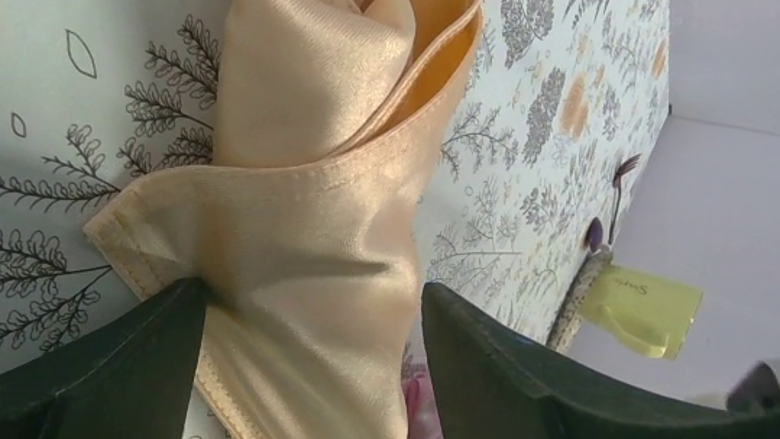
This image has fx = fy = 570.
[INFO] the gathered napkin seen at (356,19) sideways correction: 1.0 cm to the right
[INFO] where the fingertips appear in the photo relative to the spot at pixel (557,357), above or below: above
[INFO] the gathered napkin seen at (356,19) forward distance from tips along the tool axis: 2.7 cm
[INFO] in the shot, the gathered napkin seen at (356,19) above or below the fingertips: above
